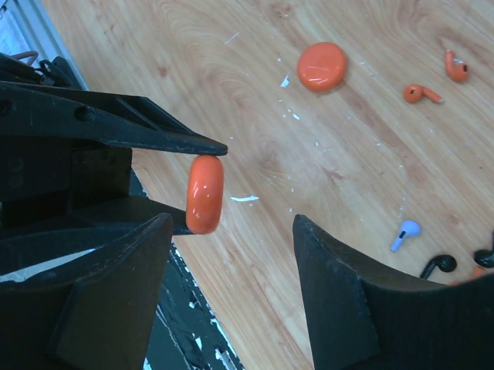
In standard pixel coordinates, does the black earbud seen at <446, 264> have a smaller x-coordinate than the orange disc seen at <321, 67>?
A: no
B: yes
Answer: A: no
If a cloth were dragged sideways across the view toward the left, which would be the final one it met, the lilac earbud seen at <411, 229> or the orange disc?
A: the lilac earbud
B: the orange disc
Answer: B: the orange disc
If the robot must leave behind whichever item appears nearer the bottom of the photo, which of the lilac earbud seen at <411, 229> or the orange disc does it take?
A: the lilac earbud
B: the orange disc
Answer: B: the orange disc
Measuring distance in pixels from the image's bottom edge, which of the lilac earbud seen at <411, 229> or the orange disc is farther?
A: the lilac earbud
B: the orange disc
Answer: B: the orange disc
